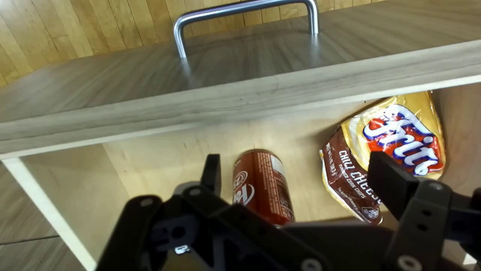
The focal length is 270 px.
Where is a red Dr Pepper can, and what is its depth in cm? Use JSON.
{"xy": [261, 191], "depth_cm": 24.3}
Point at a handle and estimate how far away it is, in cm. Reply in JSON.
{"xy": [207, 13], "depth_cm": 19.8}
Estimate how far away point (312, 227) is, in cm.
9.2
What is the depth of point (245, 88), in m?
0.150
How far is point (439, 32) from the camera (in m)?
0.160
